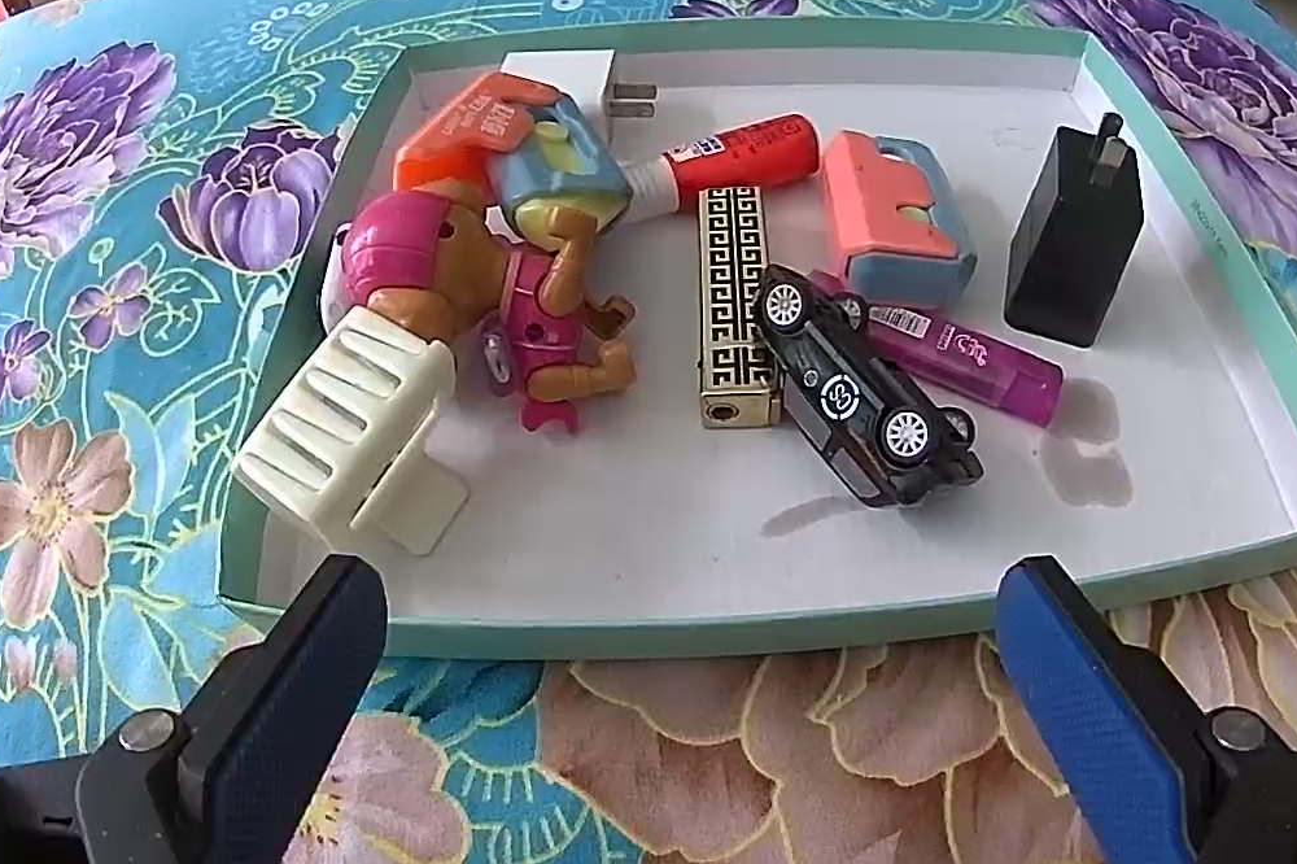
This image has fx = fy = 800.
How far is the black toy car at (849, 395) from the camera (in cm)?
18.9
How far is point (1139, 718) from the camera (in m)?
0.067
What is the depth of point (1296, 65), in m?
0.344
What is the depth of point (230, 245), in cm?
26.7
